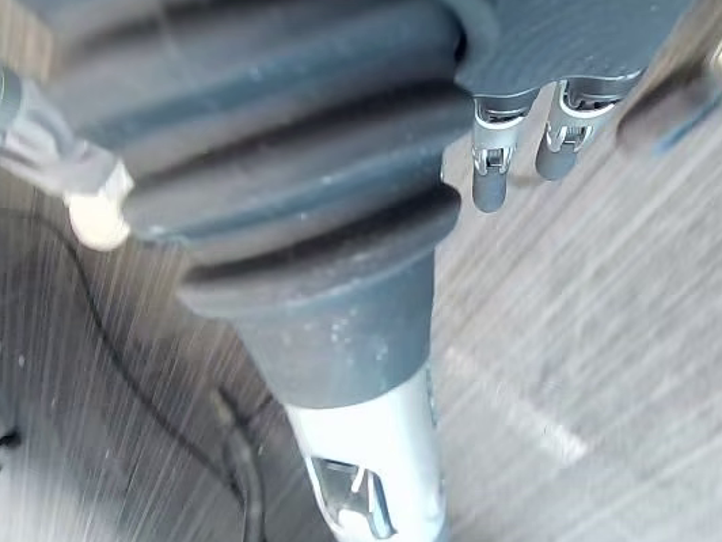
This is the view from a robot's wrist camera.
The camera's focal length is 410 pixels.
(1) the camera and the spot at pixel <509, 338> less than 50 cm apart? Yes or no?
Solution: no
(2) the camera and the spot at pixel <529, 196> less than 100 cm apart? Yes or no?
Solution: yes
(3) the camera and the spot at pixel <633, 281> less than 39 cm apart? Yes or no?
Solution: no
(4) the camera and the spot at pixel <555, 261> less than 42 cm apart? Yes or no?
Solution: no
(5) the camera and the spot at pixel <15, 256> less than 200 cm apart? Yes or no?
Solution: yes
